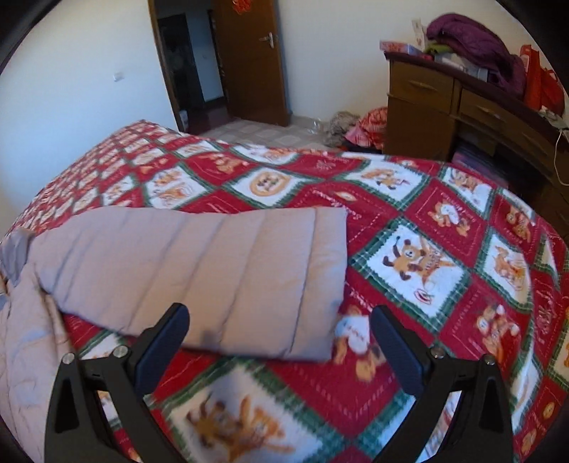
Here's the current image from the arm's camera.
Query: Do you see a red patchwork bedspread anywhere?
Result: Yep.
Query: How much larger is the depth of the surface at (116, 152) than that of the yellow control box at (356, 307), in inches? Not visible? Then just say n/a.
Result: n/a
